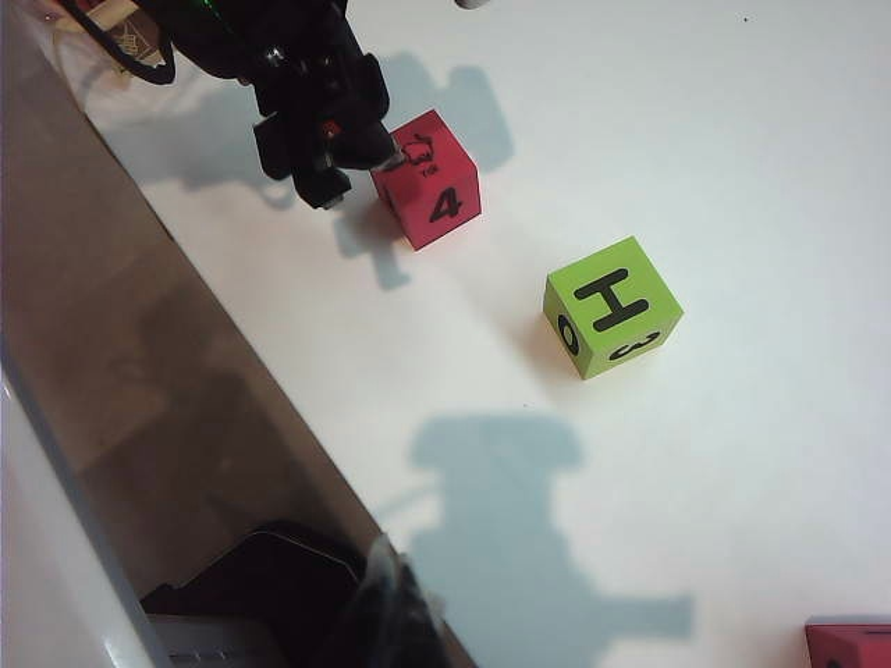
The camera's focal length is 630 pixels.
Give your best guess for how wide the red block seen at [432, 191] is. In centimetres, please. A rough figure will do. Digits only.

5

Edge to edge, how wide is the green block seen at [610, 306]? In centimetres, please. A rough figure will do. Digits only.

6

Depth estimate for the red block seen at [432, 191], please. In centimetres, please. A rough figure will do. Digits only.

36

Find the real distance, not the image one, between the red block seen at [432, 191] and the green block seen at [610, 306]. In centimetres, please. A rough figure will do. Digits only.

12

